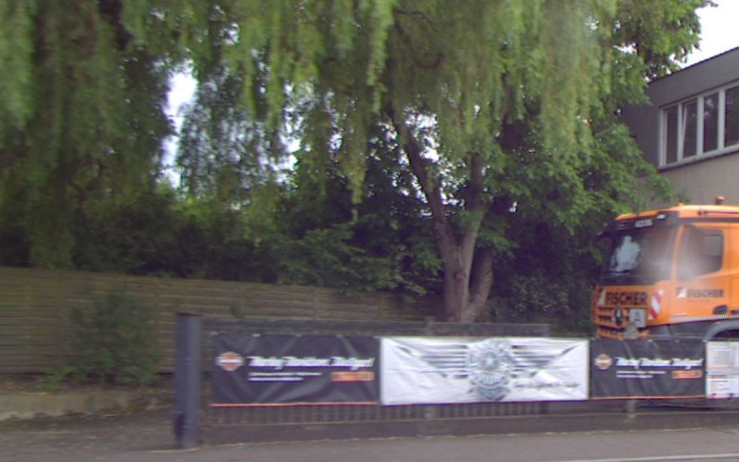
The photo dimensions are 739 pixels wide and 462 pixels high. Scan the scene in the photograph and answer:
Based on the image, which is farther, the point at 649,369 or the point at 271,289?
the point at 271,289

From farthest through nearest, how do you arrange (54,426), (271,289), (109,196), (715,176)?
(715,176)
(109,196)
(271,289)
(54,426)

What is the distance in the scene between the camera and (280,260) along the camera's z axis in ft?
68.4

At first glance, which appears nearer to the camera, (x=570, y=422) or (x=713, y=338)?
(x=570, y=422)

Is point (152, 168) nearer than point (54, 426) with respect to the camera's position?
No

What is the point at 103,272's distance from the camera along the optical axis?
18187mm

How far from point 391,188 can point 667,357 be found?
445 inches

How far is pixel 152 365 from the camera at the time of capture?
55.6 feet

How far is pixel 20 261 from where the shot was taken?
770 inches

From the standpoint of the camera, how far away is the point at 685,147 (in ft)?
88.9

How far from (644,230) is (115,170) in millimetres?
10754

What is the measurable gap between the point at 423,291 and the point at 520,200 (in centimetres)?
350

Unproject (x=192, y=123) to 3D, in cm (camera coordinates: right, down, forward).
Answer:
(-311, -180, 1750)

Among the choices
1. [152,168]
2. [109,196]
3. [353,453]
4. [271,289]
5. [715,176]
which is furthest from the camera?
[715,176]

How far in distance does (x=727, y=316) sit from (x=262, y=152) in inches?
358

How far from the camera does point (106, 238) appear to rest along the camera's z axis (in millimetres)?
20436

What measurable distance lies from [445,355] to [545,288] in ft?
45.5

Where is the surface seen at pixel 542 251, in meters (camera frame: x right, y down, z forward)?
(5.59, 0.60, 29.47)

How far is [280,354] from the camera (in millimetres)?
10985

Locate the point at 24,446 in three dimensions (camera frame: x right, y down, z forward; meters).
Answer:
(-3.89, 2.39, 11.01)

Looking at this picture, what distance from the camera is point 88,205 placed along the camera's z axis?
73.4 feet

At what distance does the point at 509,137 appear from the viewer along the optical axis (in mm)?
23853

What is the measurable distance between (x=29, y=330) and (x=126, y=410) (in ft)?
12.1
